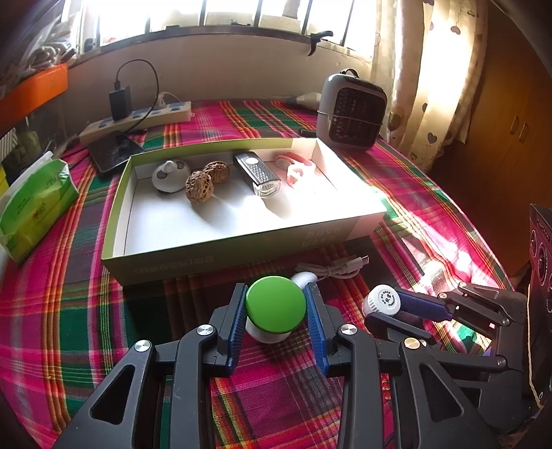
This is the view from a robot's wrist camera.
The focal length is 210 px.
Query: What's the spatial distance between the box at <220, 266> and the green-lidded jar at <276, 306>?
Result: Around 2.5 in.
Query: What is the depth value of the surface at <347, 83>?
Result: Around 9.7 in.
Query: Camera-to-box at <220, 266> range?
Result: Around 6.0 in.
Query: Of the green-lidded jar at <276, 306> and the surface at <342, 89>, which sits deeper in the scene?
Result: The surface at <342, 89>.
Query: Please determine how far apart the surface at <347, 83> and the surface at <241, 186> are.
Result: Around 9.0 in.
